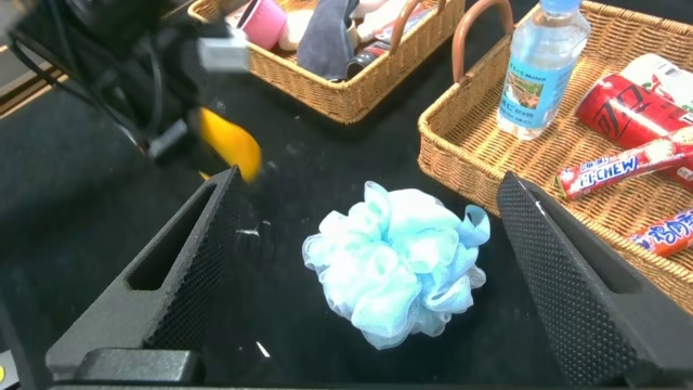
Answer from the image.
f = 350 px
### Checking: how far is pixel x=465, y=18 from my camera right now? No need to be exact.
about 37 cm

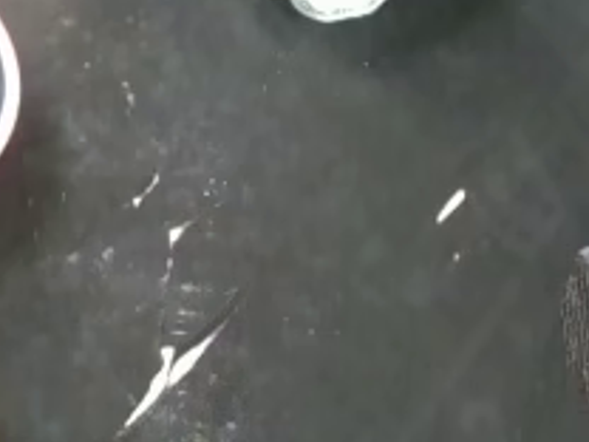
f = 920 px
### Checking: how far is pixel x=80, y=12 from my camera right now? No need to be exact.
about 36 cm

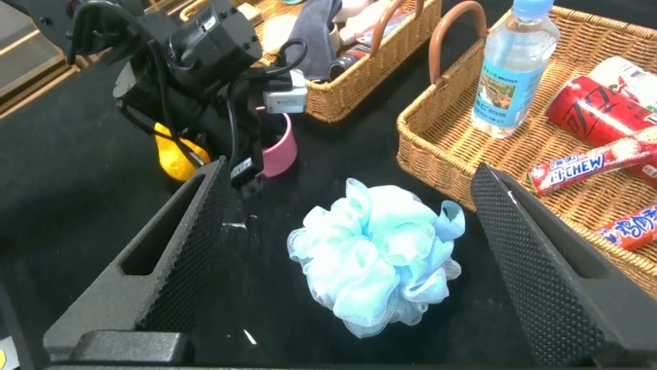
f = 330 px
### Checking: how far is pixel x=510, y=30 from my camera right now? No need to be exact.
about 32 cm

